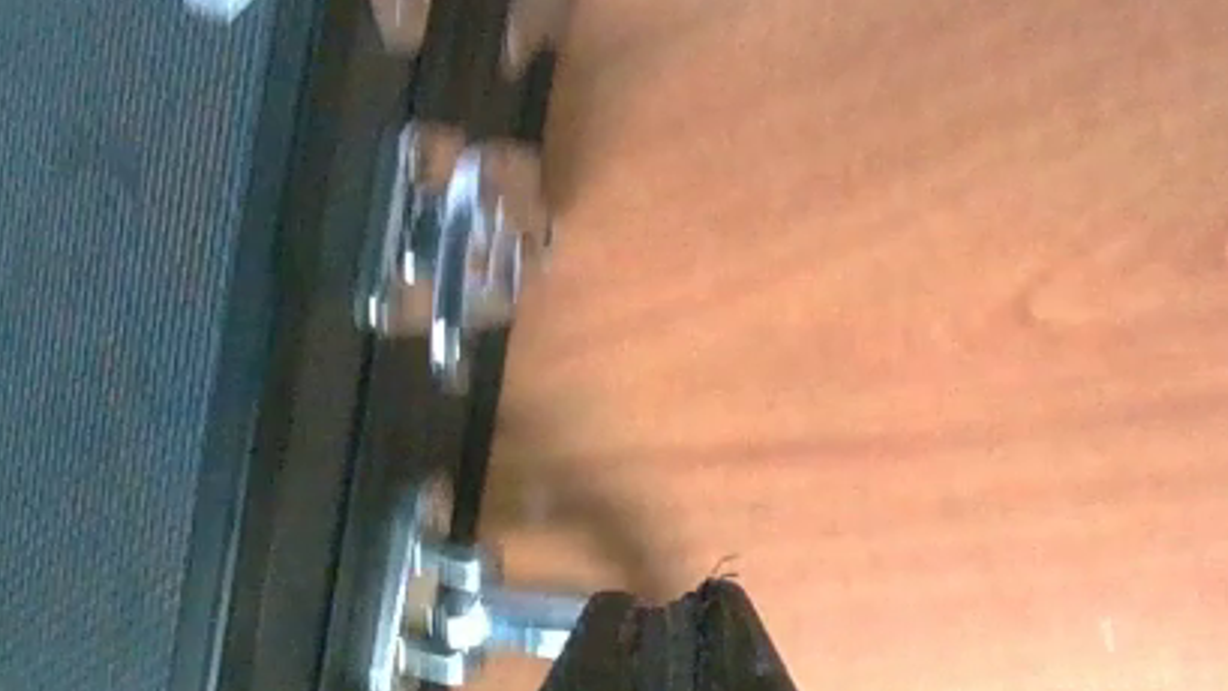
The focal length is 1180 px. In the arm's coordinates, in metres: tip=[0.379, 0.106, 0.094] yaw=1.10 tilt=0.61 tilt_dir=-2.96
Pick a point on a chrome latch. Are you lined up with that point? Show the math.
Chrome latch: at (457, 232)
Where the gripper would land if lowered straight down: (887, 475)
Gap right in the picture ≈ -0.048 m
Gap up in the picture ≈ 0.034 m
Picture right, in the arm's axes = (cos(yaw), sin(yaw)) = (cos(1.10), sin(1.10)) = (0.454, 0.891)
Picture up, in the arm's axes = (-sin(yaw), cos(yaw)) = (-0.891, 0.454)
Move = gap right × picture right + gap up × picture up = -0.048 × (0.454, 0.891) + 0.034 × (-0.891, 0.454) = (-0.052, -0.027) m
New position = tip + move = (0.379, 0.106) + (-0.052, -0.027) = (0.327, 0.079) m
Length of the move = √((-0.052)² + (-0.027)²) = 0.059 m
Lined up (within 0.02 m)? 0.059 ≥ 0.02, so no
